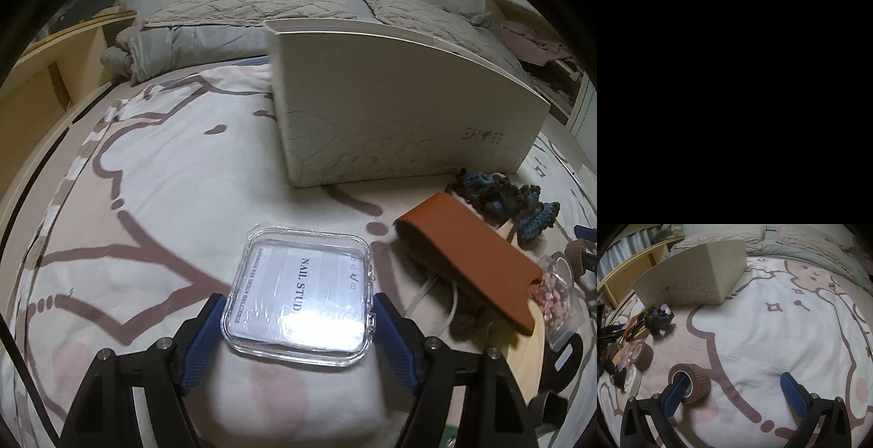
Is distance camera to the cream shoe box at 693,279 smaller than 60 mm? no
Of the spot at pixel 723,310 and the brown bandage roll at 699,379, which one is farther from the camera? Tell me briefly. The spot at pixel 723,310, I'd say.
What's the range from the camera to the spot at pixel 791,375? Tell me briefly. It's roughly 90 mm from the lens.
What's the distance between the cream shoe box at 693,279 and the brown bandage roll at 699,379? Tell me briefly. It comes to 160 mm.
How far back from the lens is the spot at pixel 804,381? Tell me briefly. About 92 mm.
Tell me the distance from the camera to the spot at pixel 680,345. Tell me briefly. Roughly 138 mm from the viewpoint.
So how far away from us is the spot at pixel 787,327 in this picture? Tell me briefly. I'd say 135 mm.
